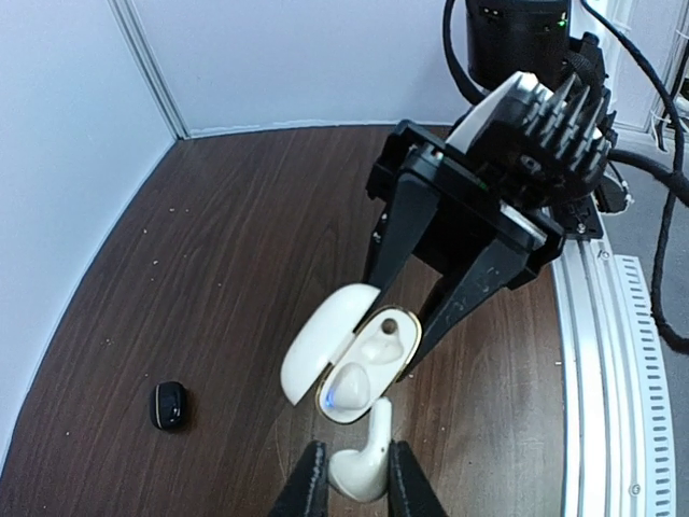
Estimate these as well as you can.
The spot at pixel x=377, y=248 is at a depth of 15.1 centimetres.
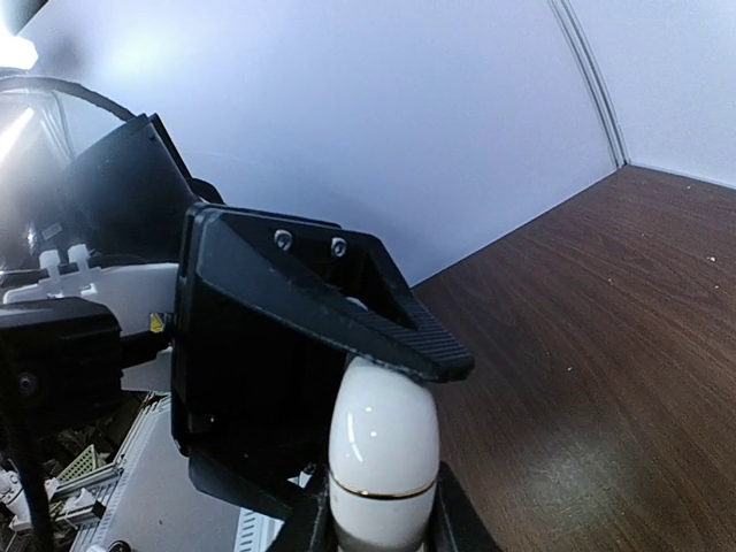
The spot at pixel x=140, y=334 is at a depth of 12.0 centimetres.
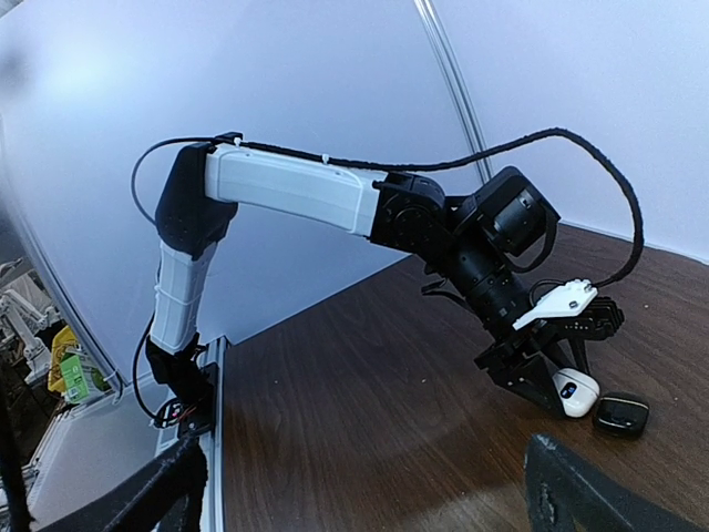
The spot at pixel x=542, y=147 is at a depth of 65.3 centimetres.
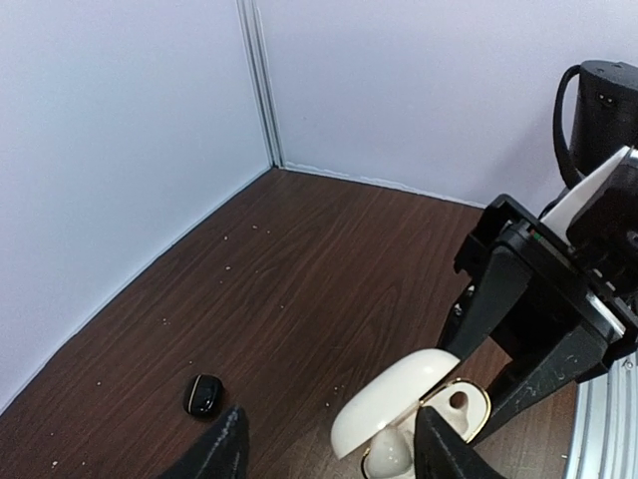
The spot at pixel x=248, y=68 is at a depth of 69.6 centimetres.
